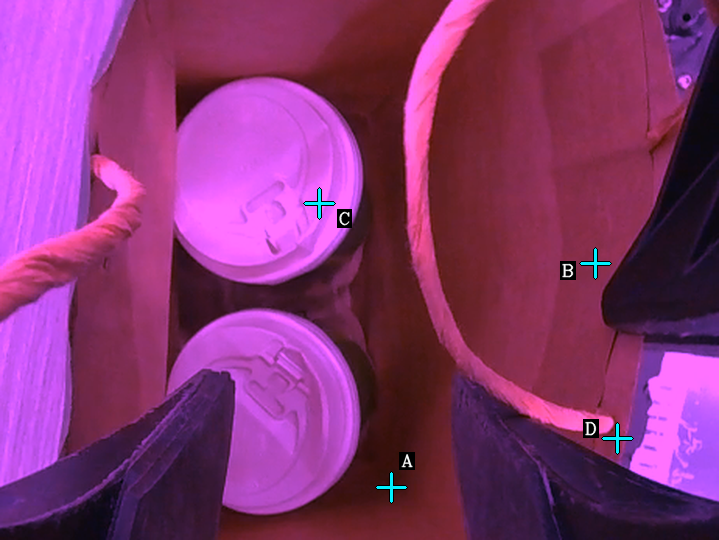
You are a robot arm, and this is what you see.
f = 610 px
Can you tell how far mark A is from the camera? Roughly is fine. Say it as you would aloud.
Two hundred ninety-eight millimetres.
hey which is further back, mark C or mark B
Mark C.
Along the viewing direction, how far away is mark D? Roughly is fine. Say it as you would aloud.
One hundred forty-one millimetres.
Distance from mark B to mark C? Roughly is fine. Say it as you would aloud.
One hundred eighteen millimetres.
